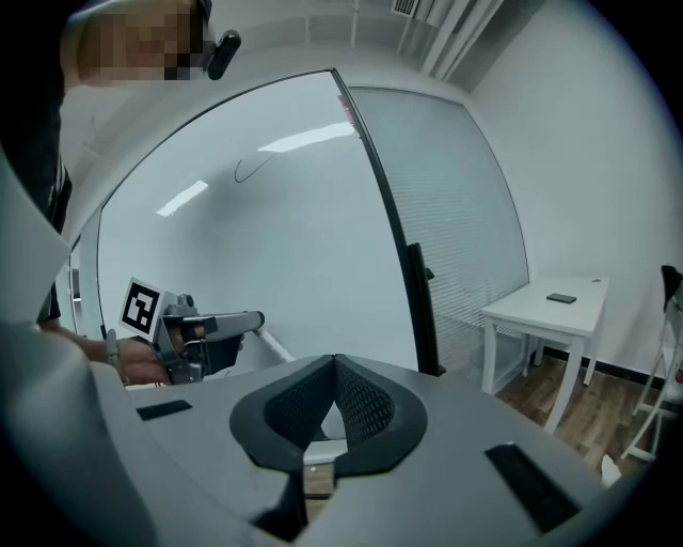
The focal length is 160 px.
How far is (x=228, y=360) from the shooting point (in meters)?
0.19

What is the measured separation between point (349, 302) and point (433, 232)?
0.77 metres

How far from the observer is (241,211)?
0.27 meters

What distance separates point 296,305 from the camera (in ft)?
0.89

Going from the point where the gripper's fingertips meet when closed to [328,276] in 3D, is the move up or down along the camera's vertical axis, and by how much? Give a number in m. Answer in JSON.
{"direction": "up", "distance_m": 0.048}

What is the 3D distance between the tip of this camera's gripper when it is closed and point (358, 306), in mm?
169

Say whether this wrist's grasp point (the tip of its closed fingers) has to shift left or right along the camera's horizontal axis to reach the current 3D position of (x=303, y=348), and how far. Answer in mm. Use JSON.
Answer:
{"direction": "left", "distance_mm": 59}

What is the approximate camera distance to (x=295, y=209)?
10.73 inches

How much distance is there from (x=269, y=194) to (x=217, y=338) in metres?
0.25

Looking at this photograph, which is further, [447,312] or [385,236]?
[447,312]

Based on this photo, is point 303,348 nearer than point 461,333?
Yes

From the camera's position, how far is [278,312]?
272 mm

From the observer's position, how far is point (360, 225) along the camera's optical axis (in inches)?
10.72

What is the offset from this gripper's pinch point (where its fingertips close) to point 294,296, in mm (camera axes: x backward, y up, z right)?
(-166, 12, -73)

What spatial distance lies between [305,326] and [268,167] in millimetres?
316

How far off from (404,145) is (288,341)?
1.15m

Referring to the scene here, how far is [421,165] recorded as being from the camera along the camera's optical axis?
31.10 inches

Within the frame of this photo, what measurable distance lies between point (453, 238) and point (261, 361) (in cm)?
101.2

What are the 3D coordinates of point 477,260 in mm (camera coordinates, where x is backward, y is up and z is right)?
(-797, 78, 826)

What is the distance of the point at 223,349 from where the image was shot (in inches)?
7.13

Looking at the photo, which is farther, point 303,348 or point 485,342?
point 485,342

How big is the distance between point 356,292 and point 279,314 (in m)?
0.14

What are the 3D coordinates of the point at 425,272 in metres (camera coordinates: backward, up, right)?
(-0.254, 0.000, 0.144)

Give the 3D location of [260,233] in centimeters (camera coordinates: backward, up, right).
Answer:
(-27.2, 7.2, -14.5)

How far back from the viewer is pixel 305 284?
10.71 inches
